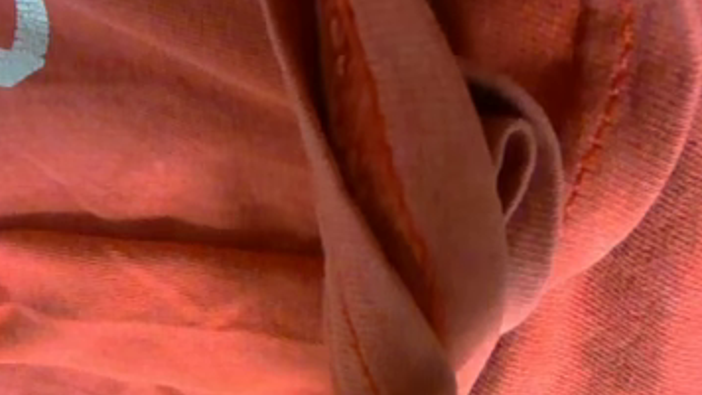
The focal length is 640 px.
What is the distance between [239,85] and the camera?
0.12 m

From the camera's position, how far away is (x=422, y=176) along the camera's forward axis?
8.9 cm

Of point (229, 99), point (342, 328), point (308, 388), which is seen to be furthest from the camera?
point (308, 388)

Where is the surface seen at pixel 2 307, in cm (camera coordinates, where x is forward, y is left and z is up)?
(15.2, 8.1, -2.6)

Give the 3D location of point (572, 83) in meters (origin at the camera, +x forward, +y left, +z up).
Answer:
(0.107, -0.038, 0.019)

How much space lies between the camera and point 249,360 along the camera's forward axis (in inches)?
5.61

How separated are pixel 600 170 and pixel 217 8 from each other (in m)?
0.07

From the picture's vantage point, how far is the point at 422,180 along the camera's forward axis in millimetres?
88

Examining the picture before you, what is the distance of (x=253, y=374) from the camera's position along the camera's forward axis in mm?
145

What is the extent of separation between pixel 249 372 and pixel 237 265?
2.7 centimetres

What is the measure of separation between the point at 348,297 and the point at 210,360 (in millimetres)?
67

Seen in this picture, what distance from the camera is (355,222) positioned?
8.9 cm

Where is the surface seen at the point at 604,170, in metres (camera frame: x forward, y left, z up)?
(0.109, -0.044, 0.005)

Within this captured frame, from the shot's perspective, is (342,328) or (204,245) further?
(204,245)

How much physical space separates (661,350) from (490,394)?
0.04 metres

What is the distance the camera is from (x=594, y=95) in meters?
0.11

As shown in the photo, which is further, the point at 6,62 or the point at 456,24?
the point at 6,62

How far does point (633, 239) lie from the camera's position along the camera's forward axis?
0.12m

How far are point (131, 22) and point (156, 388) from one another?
0.09 metres

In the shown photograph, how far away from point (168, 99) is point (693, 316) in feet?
0.37

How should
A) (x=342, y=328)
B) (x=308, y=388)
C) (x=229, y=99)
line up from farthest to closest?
1. (x=308, y=388)
2. (x=229, y=99)
3. (x=342, y=328)

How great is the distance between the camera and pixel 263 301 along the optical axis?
0.14 meters

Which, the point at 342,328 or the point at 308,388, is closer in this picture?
the point at 342,328
